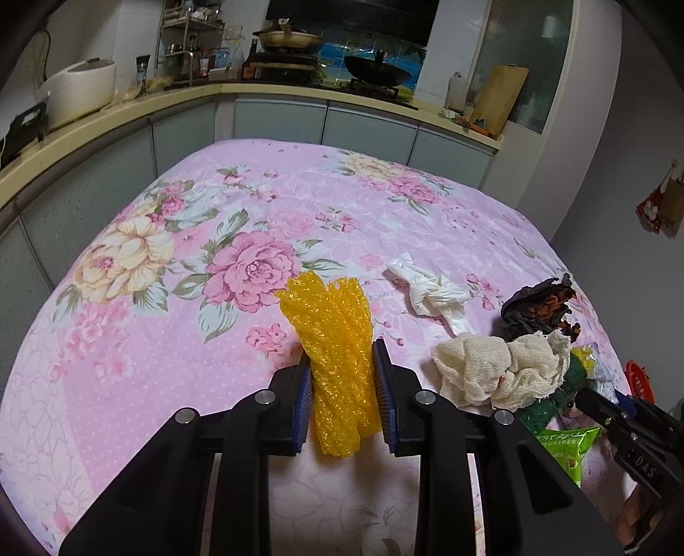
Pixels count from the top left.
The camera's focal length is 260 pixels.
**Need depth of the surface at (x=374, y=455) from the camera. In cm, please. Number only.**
11.5

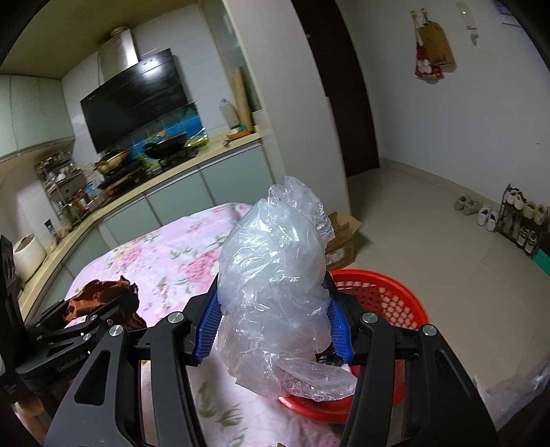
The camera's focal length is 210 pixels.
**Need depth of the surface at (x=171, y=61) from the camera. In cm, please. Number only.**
106.2

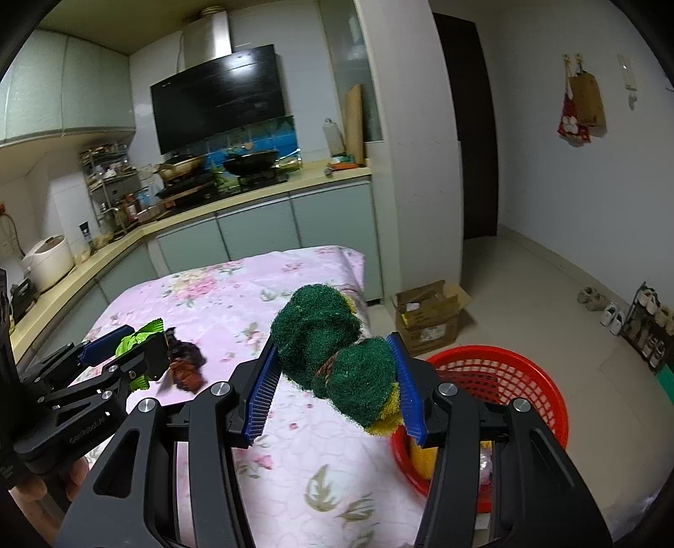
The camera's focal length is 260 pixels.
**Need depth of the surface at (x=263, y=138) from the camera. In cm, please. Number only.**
144.4

